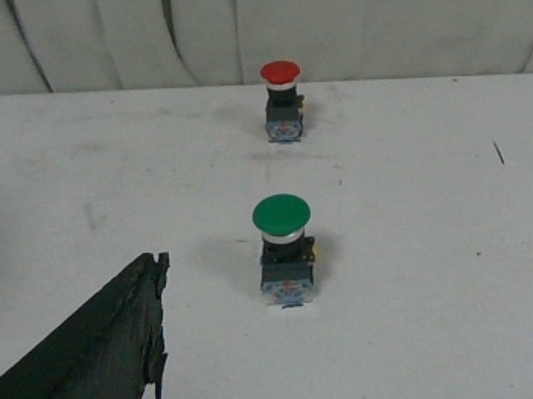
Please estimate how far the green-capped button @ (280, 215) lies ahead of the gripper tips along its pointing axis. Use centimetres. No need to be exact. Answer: Only counting the approach direction, the green-capped button @ (280, 215) is forward of the fingertip plane by 24 cm.
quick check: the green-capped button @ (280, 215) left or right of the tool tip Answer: Horizontally, the green-capped button @ (280, 215) is offset from the gripper to the left.
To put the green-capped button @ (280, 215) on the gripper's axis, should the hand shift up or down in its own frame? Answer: To aim directly at the green-capped button @ (280, 215), the end effector must shift, in its own frame, down.
